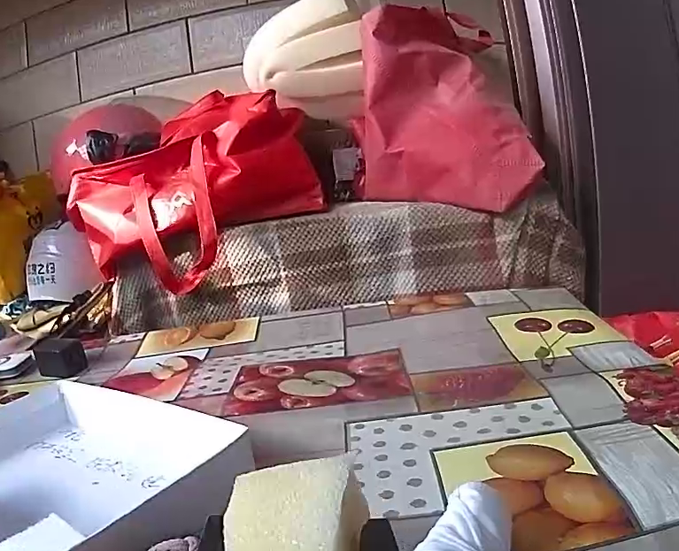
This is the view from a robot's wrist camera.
Can you tell me which is farther away, the spot at pixel (542, 234) or the spot at pixel (239, 380)?
Answer: spot at pixel (542, 234)
What distance is the spot at pixel (180, 126) from the camera at? Use centimeters. Leave out the unit.
Answer: 87.2
Say which is nearer to the lens: the spot at pixel (60, 156) or the spot at pixel (373, 103).
Answer: spot at pixel (373, 103)
If I'm looking through this camera, how far away is the spot at pixel (401, 169)? Use centimeters. Leave out the unit.
Answer: 78.0
Range to the spot at pixel (305, 546)? Use centimeters. Leave out the unit.
Answer: 8.5
Length of the straight line joining the spot at pixel (60, 156) and the spot at pixel (373, 103)? Use centimeters. Leave out the unit.
Answer: 60.0
Distance, the spot at pixel (239, 380) to the spot at pixel (542, 234)? Use centimeters. Leave out the unit.
Answer: 47.1
